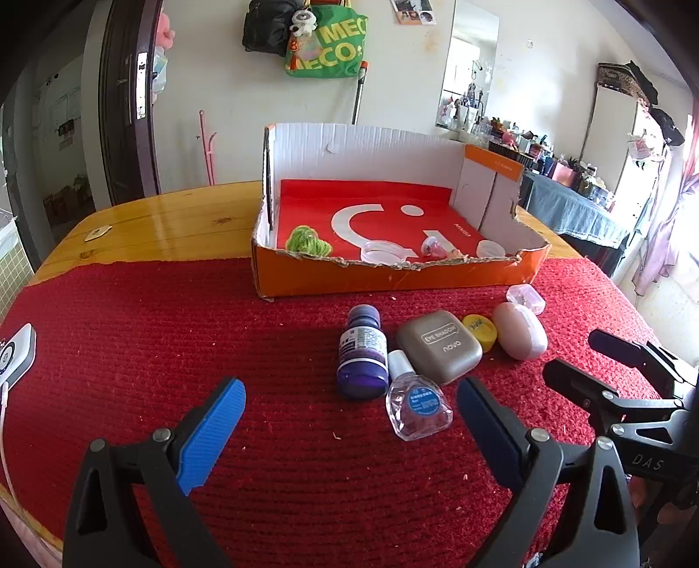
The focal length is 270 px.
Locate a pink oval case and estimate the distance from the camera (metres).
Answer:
(520, 330), 0.176 metres

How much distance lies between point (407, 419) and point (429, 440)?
2.5 centimetres

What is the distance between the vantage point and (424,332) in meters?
0.172

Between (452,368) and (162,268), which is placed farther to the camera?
(162,268)

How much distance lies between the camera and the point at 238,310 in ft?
0.645

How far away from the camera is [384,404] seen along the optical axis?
0.151 meters

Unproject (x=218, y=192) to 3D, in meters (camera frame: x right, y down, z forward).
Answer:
(-0.227, -0.186, 0.391)

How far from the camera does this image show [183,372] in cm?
14.9

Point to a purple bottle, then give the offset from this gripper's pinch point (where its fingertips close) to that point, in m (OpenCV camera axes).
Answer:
(364, 354), offset (0.007, -0.005, 0.017)

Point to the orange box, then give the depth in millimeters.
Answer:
(393, 275), 208 millimeters

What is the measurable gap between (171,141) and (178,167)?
0.145 m

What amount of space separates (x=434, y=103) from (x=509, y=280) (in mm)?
1510

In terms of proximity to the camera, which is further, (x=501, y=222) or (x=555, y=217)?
(x=555, y=217)

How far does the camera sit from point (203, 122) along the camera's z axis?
0.887 metres

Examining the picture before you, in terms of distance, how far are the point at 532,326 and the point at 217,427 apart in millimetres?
215

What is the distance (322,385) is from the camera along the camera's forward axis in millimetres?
158

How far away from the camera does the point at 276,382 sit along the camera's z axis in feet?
0.511

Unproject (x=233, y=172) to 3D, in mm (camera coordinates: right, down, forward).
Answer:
(-580, -638, 1125)

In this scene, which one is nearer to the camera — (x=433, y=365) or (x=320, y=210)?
(x=433, y=365)

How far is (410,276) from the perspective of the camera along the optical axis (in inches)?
8.40

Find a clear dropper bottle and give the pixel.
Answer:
(415, 404)

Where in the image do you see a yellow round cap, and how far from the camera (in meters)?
(479, 332), 0.186 meters

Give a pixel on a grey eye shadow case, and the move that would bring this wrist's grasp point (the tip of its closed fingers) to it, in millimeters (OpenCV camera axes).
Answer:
(439, 345), offset (57, -6, 34)
